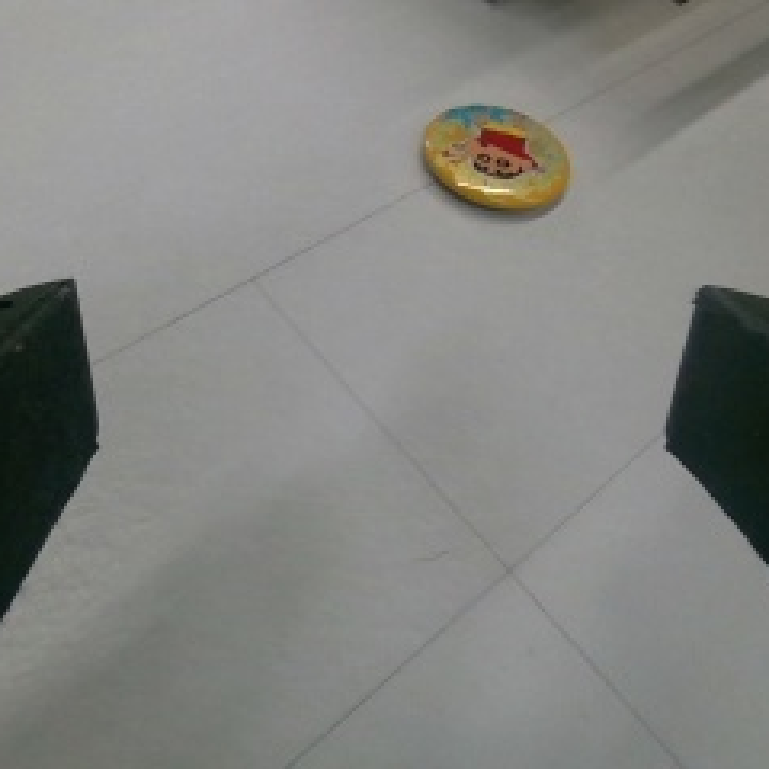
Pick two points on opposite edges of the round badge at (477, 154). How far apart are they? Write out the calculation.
Real size ≈ 4.3 cm
Edge pixels: (423, 147), (569, 167)
Size in the image = √((569 − 423)² + (167 − 147)²) = 147 px
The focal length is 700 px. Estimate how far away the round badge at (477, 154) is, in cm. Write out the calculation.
Depth = focal length × real size / size in the image = 700 × 4.3 / 147 = 20.5 cm
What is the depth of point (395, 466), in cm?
15.4
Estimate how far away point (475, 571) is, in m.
0.144
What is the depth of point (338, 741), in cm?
12.5
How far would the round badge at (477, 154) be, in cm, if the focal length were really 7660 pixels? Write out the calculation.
Depth = focal length × real size / size in the image = 7660 × 4.3 / 147 = 224.1 cm
